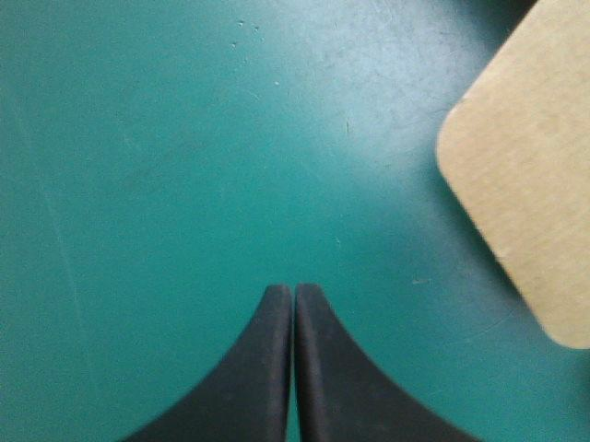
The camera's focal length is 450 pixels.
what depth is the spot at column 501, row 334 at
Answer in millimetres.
245 millimetres
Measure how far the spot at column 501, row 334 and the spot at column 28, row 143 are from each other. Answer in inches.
12.4 inches
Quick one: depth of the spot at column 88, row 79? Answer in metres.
0.295 metres
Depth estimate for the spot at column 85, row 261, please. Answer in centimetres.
30.2 centimetres
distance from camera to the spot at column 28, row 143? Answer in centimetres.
30.7 centimetres
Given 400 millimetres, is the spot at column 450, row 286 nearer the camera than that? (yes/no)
yes
